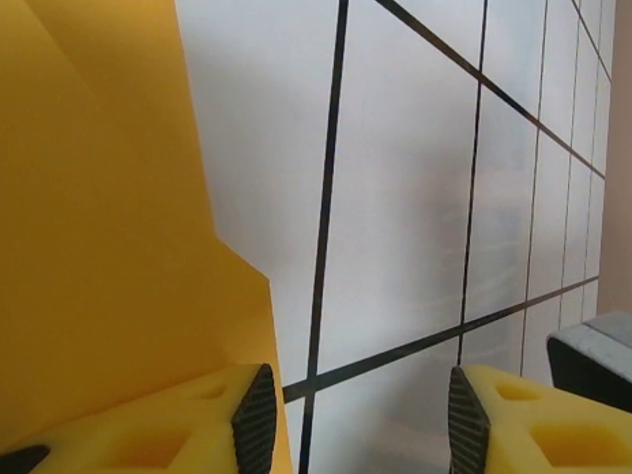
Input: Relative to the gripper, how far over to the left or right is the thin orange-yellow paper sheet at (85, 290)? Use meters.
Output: 0.039 meters to the left.
